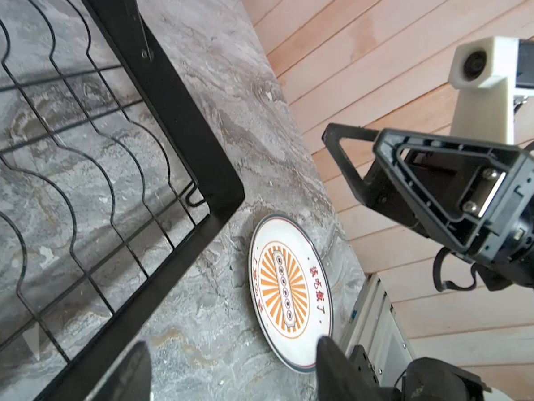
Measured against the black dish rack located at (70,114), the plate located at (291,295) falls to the right in the image.
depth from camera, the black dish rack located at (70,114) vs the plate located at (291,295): closer
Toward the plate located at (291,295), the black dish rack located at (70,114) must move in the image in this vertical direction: down.
